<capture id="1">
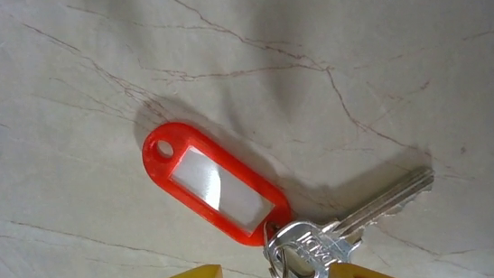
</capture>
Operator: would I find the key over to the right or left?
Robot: right
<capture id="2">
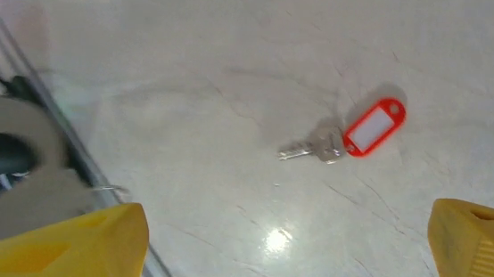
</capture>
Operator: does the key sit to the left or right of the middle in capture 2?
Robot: right
